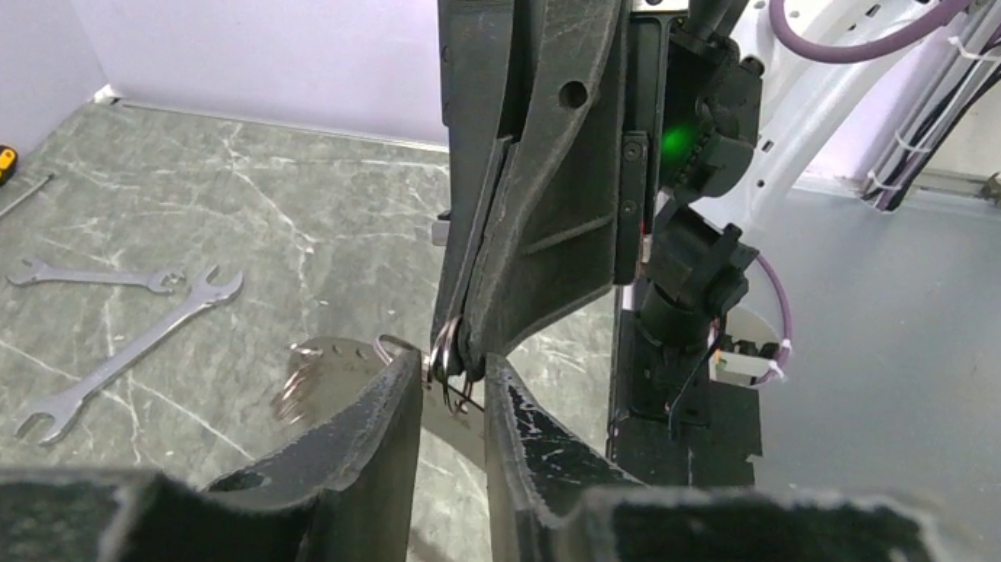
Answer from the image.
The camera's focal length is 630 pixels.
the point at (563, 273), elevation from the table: 33 cm
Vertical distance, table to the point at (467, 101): 37 cm
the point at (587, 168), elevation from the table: 35 cm
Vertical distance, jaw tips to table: 35 cm
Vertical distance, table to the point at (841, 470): 0 cm
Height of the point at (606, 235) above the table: 33 cm
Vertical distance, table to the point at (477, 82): 38 cm
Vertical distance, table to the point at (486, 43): 38 cm
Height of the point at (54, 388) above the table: 0 cm
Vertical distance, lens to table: 47 cm
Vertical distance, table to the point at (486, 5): 39 cm
